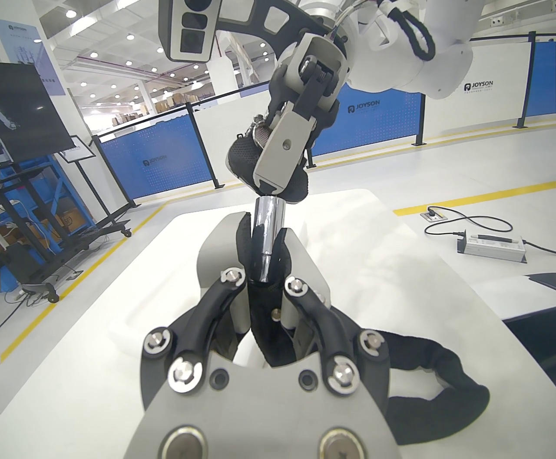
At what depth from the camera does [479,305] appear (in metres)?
0.232

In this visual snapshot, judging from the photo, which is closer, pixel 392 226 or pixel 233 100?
pixel 392 226

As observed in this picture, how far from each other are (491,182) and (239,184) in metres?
2.796

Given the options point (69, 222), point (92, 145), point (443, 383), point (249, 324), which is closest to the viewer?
point (249, 324)

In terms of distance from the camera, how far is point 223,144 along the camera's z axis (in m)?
2.995

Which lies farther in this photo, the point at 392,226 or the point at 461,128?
the point at 461,128

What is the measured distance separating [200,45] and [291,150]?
11.5 centimetres

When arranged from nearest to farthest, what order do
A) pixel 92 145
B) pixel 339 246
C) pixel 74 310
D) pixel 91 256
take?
pixel 339 246, pixel 74 310, pixel 91 256, pixel 92 145

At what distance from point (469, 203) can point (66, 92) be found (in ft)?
15.536

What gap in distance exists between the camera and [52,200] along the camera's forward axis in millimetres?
2294

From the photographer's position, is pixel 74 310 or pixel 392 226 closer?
pixel 392 226

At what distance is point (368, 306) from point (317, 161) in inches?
121.77

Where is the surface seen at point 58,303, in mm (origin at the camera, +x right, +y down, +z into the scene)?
(-1597, 540, 1498)

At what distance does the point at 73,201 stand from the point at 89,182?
12.61 inches

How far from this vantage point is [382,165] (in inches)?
95.40

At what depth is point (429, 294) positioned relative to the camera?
261 millimetres

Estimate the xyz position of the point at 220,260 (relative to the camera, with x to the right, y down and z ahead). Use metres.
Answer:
(-0.023, 0.013, 0.103)

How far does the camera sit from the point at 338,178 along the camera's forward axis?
242.0cm

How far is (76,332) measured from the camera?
315mm

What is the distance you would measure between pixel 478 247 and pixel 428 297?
1166 mm

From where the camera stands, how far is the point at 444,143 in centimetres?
250.3

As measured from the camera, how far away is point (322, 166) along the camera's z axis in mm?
2953

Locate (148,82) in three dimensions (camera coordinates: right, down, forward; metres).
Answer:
(-2.872, -3.686, 4.856)
